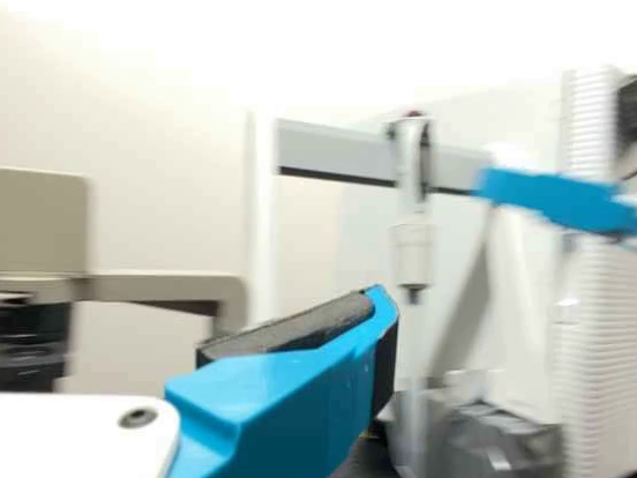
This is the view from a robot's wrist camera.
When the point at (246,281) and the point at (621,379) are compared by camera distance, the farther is the point at (621,379).
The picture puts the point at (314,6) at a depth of one hundred five centimetres.
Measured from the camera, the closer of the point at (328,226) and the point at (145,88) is the point at (145,88).
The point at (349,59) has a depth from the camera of one hundred seven centimetres.
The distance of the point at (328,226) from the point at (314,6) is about forty-six centimetres.
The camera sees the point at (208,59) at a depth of ninety-seven centimetres.
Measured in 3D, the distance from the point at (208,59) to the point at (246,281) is seventy centimetres.
